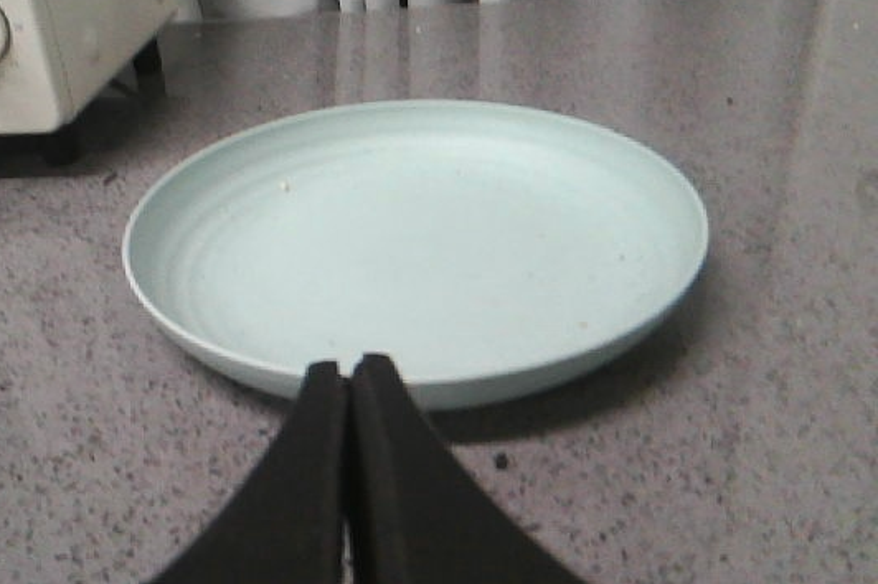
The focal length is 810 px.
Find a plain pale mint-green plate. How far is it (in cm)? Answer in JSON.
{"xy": [490, 244], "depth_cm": 30.8}
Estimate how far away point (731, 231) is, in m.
0.315
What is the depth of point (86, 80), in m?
0.400
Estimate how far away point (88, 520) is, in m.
0.207
